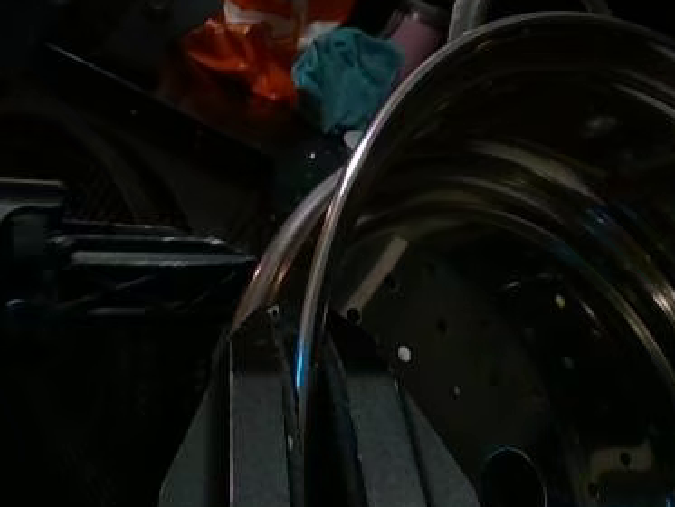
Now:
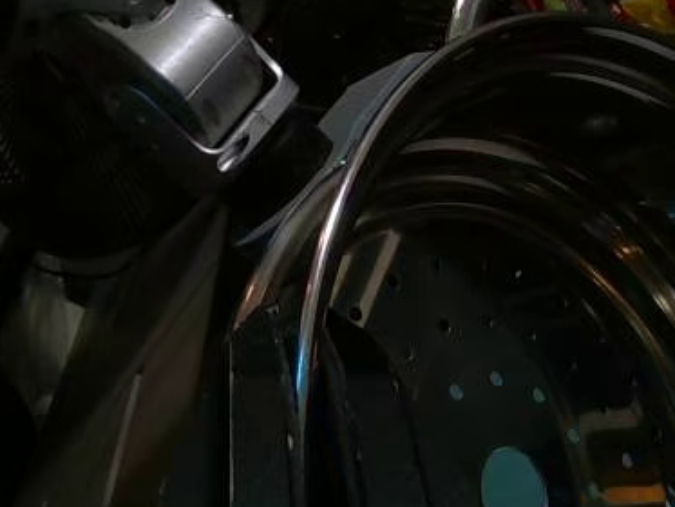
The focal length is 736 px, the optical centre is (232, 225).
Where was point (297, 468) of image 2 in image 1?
on the gripper
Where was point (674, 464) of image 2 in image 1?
moved
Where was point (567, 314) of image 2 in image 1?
moved
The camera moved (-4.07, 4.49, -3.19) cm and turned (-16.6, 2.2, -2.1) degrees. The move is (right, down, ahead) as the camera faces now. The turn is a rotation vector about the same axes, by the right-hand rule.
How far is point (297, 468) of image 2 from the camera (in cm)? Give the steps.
In image 1: it moves with the camera, so can't triangulate
Depth ≈ 7.4 cm
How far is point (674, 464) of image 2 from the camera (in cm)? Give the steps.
In image 1: it moved, so can't triangulate
Depth ≈ 18.6 cm
